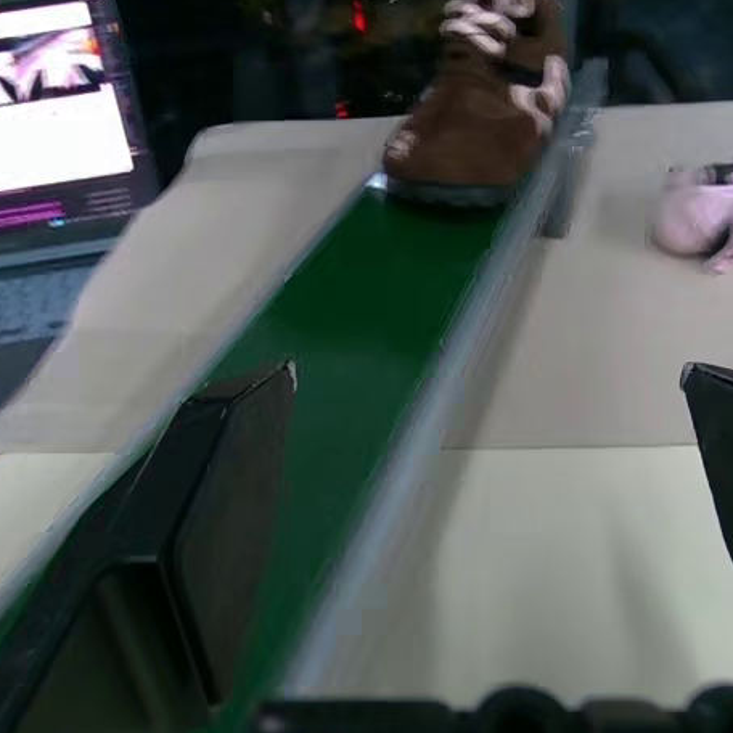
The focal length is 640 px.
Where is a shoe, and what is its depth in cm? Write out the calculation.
Pixel: (476, 134)
Edges: (435, 78), (562, 110)
Apparent span = √((562 - 435)² + (110 - 78)²) = 131 px
Real span ≈ 7.0 cm
Depth = focal length × real span / apparent span = 640 × 7.0 / 131 = 34.2 cm
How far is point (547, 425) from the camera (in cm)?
28.6
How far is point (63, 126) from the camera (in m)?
0.52
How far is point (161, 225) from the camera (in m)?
0.46
